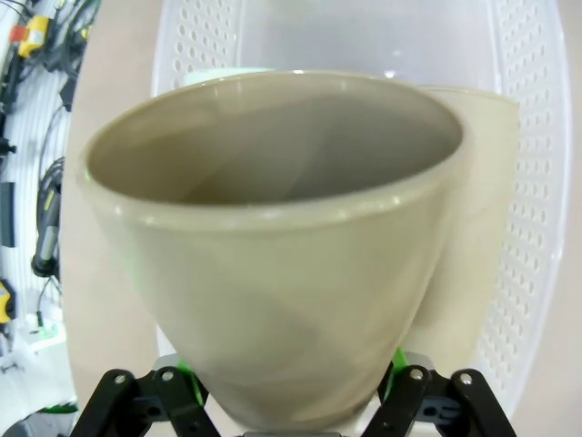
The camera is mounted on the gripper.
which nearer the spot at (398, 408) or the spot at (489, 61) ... the spot at (398, 408)
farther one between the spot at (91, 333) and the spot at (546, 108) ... the spot at (91, 333)
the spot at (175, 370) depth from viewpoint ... 9 centimetres
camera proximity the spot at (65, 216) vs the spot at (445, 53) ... the spot at (445, 53)
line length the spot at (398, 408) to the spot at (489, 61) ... 23 centimetres
